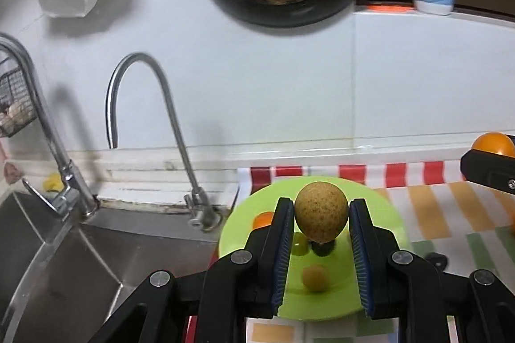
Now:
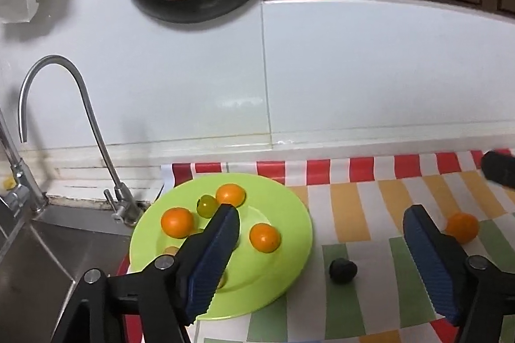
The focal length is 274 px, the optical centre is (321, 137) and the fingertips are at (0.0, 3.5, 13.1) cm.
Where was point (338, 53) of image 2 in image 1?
[418, 65]
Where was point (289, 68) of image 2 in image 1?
[375, 77]
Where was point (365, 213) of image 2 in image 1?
[443, 212]
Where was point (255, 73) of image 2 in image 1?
[342, 80]
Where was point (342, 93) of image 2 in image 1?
[420, 102]
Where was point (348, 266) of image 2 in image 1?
[443, 259]
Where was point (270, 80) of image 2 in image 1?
[357, 87]
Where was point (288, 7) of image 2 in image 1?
[377, 18]
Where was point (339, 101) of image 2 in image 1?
[417, 109]
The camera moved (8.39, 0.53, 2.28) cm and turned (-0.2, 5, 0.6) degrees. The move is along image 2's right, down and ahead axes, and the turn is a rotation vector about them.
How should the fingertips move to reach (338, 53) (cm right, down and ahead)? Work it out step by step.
In image 1: (418, 65)
Lens distortion: too large to triangulate
Depth: about 35.0 cm
Right of the camera: about 2.3 cm
Down from the camera: about -11.0 cm
From the fingertips = (right, down, depth) - fingertips = (2.3, -11.0, 35.0) - (0.0, 3.5, 13.1) = (2.3, -14.5, 21.9) cm
Between the fingers? no
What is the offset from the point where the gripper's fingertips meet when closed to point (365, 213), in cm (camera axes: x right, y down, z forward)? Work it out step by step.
In image 1: (443, 212)
Lens distortion: too large to triangulate
Depth: about 33.9 cm
Right of the camera: about 5.7 cm
Down from the camera: about 9.7 cm
From the fingertips = (right, down, depth) - fingertips = (5.7, 9.7, 33.9) - (0.0, 3.5, 13.1) = (5.7, 6.2, 20.8) cm
Between the fingers? no
